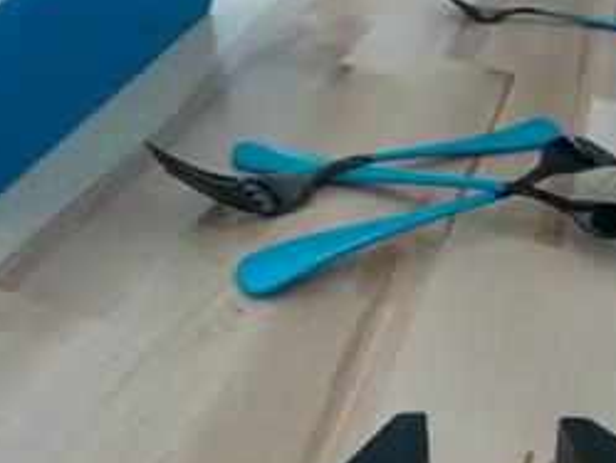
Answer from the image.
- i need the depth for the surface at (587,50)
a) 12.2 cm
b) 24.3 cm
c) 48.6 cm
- c
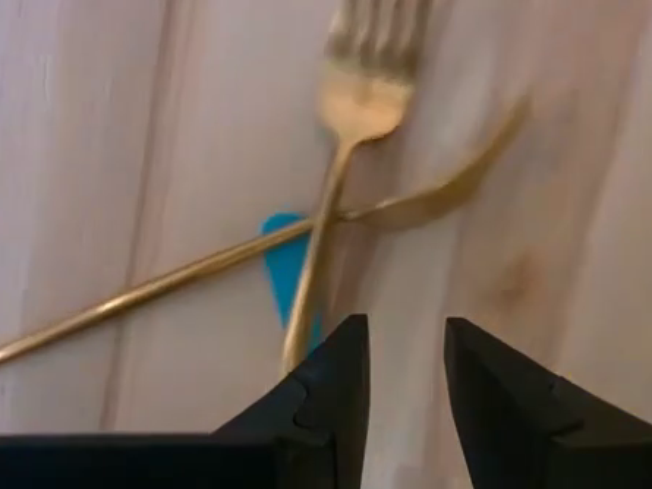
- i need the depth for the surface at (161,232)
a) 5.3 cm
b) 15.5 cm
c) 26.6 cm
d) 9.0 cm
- b
